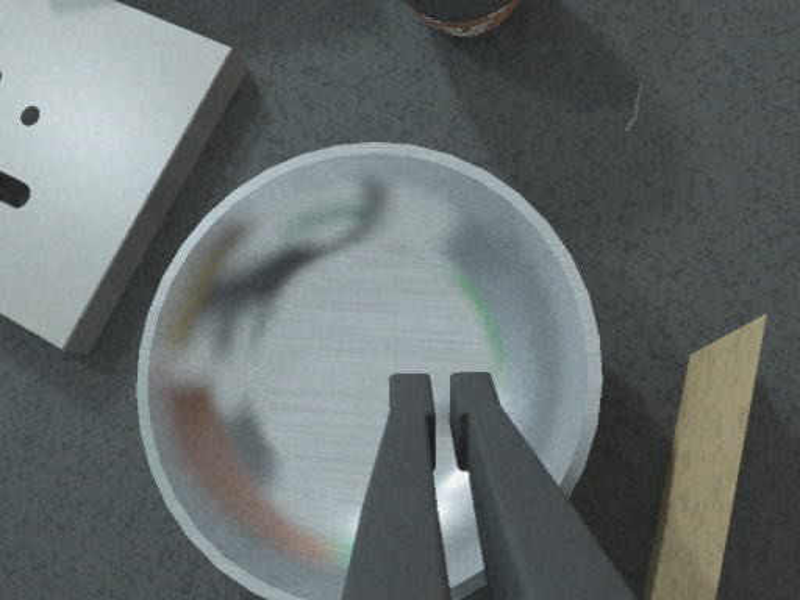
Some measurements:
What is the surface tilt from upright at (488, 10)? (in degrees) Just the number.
10
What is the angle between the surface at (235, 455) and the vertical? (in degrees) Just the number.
51
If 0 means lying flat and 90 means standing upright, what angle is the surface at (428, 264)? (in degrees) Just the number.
21
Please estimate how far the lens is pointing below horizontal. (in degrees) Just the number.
74
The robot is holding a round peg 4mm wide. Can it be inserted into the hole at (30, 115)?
yes
